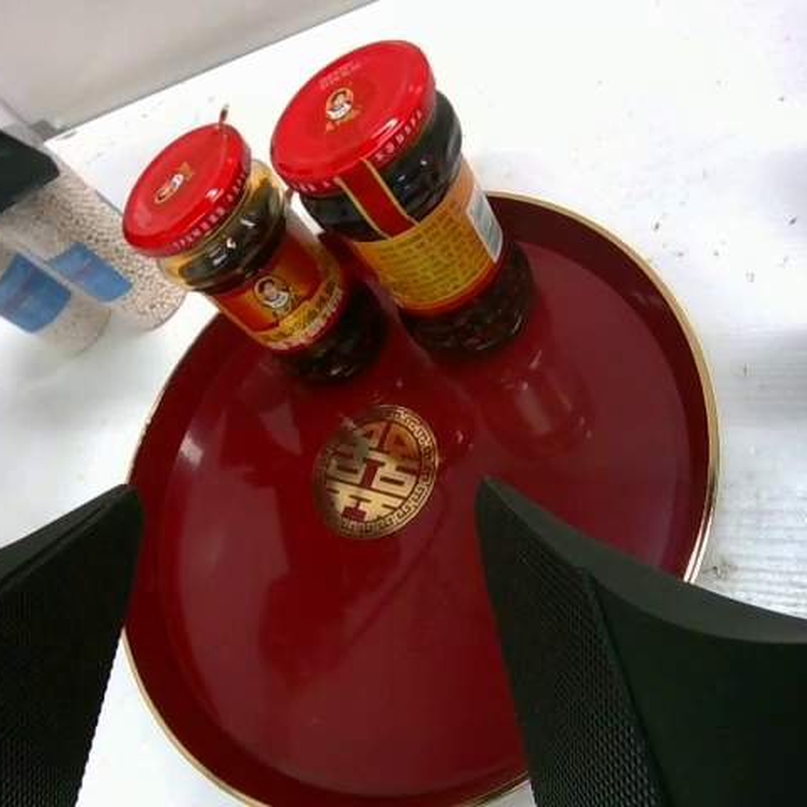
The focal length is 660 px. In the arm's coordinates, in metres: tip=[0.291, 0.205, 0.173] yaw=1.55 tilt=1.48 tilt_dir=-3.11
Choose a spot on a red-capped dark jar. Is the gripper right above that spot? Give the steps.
Red-capped dark jar: pixel (365, 143)
Spot straight below the gripper: (525, 639)
Error right in the image ≈ 0.016 m, ignoring height (the point only appears left of the landing spot because of the viewpoint)
Error up in the image ≈ 0.129 m
Image right, in the arm's axes = (cos(yaw), sin(yaw)) = (cos(1.55), sin(1.55)) = (0.021, 1.000)
Image up, in the arm's axes = (-sin(yaw), cos(yaw)) = (-1.000, 0.021)
Move = error right · image right + error up · image up = 0.016 · (0.021, 1.000) + 0.129 · (-1.000, 0.021) = (-0.129, 0.019) m
Goal = tip + move = (0.291, 0.205) + (-0.129, 0.019) = (0.162, 0.224) m
Length of the move = √((-0.129)² + 0.019²) = 0.130 m
Lined up (within 0.02 m)? 0.130 ≥ 0.02, so no
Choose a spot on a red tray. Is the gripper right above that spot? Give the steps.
Red tray: pixel (313, 646)
Spot straight below the gripper: (525, 639)
Error right in the image ≈ -0.096 m
Error up in the image ≈ 0.011 m
Image right, in the arm's axes = (cos(yaw), sin(yaw)) = (cos(1.55), sin(1.55)) = (0.021, 1.000)
Image up, in the arm's axes = (-sin(yaw), cos(yaw)) = (-1.000, 0.021)
Move = error right · image right + error up · image up = -0.096 · (0.021, 1.000) + 0.011 · (-1.000, 0.021) = (-0.013, -0.096) m
Goal = tip + move = (0.291, 0.205) + (-0.013, -0.096) = (0.278, 0.109) m
Length of the move = √((-0.013)² + (-0.096)²) = 0.097 m
Lined up (within 0.02 m)? 0.097 ≥ 0.02, so no
